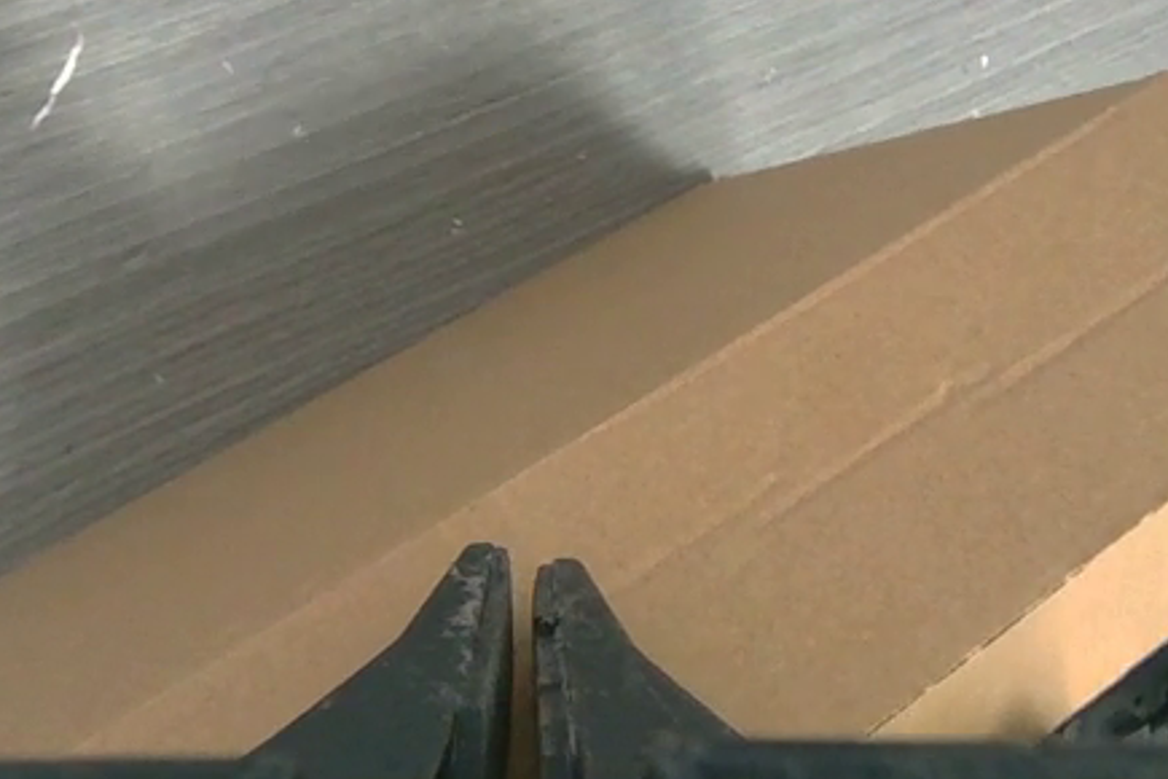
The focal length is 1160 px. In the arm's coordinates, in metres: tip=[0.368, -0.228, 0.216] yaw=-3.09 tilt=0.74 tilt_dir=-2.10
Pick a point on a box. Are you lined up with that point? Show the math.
Box: pixel (879, 398)
Going straight down, the gripper lands at: (206, 307)
Error right in the image ≈ 0.060 m
Error up in the image ≈ 0.014 m, ignoring height (the point only appears below the landing spot because of the viewpoint)
Image right, in the arm's axes = (cos(yaw), sin(yaw)) = (cos(-3.09), sin(-3.09)) = (-0.999, -0.052)
Image up, in the arm's axes = (-sin(yaw), cos(yaw)) = (0.052, -0.999)
Move = error right × image right + error up × image up = 0.060 × (-0.999, -0.052) + 0.014 × (0.052, -0.999) = (-0.059, -0.017) m
New position = tip + move = (0.368, -0.228) + (-0.059, -0.017) = (0.309, -0.245) m
Distance to move = √((-0.059)² + (-0.017)²) = 0.061 m
Lined up (within 0.02 m)? 0.061 ≥ 0.02, so no
